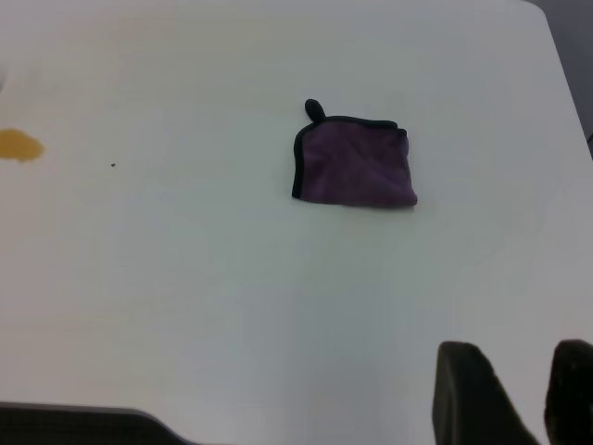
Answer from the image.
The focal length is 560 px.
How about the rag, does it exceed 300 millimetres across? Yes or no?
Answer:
No.
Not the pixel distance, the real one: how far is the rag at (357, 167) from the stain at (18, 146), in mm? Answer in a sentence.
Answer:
The segment joining the rag and the stain has a length of 352 millimetres.
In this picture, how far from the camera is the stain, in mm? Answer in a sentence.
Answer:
Relative to the camera, the stain sits at a depth of 591 millimetres.
